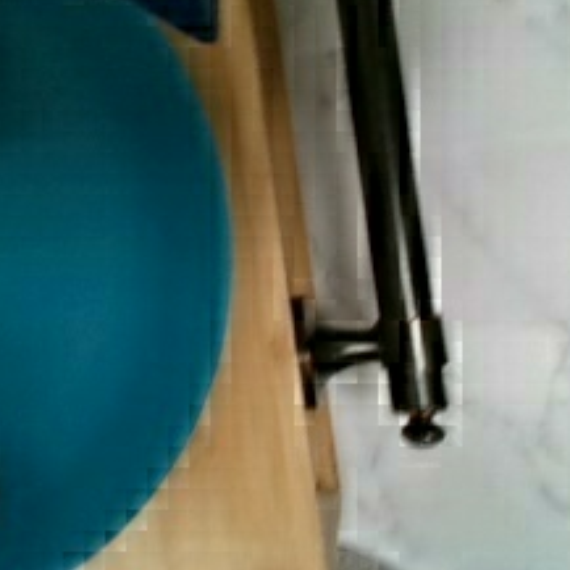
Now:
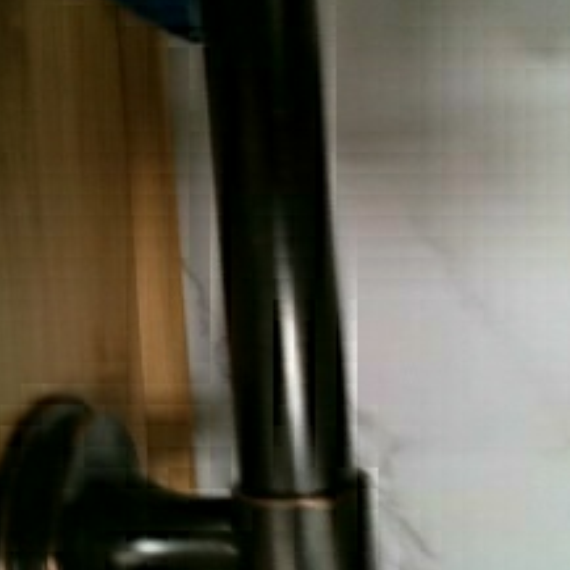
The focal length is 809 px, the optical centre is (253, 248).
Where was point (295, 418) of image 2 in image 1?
[407, 285]
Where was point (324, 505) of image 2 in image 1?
[423, 323]
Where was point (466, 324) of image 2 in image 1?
[474, 252]
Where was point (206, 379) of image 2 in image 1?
[321, 294]
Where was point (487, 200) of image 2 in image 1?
[483, 180]
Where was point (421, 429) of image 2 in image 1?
[451, 314]
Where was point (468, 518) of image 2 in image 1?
[481, 363]
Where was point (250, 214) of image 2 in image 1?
[381, 191]
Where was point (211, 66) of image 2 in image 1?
[357, 121]
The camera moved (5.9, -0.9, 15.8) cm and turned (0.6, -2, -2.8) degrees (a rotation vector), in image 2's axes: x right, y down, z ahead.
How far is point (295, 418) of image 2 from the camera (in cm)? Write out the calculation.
Same point in image 1: (407, 285)
Lens distortion: small
With the camera's turn undone = (407, 285) rotated by (-0.6, 2, 2.8) degrees = (434, 302)
Disparity in x = 434 − 295 = 139 px
Pixels from centre = 434 − 253 = 181 px
Depth = (focal length × move right − pixels from centre × move ahead) / disparity = (809 × 5.9 − 181 × 15.8) / 139 = (4773.1 − 2859.8) / 139 = 1913.3 / 139 = 13.8 cm
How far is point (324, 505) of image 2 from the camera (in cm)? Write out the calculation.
Same point in image 1: (423, 323)
Lens distortion: small
With the camera's turn undone = (423, 323) rotated by (-0.6, 2, 2.8) degrees = (449, 341)
Disparity in y = 341 − 505 = -164 px
Pixels from centre = 341 − 248 = 93 px
Depth = (focal length × move down − pixels from centre × move ahead) / disparity = (809 × (-0.9) − 93 × 15.8) / (-164) = (-728.1 − 1469.4) / (-164) = -2197.5 / (-164) = 13.4 cm
